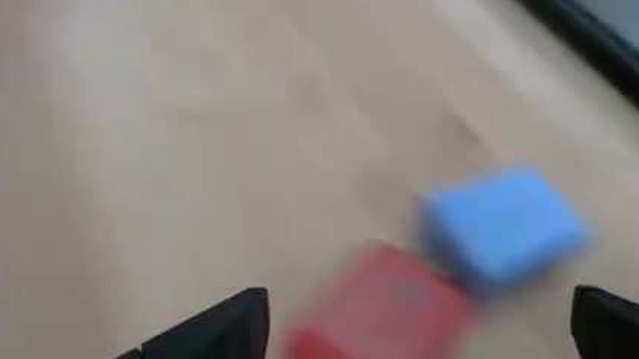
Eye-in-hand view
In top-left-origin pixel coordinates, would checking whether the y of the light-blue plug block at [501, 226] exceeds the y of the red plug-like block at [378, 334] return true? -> no
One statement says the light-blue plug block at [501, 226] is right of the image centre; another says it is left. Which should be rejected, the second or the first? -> the second
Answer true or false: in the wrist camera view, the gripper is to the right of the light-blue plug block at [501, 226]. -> false
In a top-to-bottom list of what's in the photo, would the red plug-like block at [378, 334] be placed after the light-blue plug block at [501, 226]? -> yes
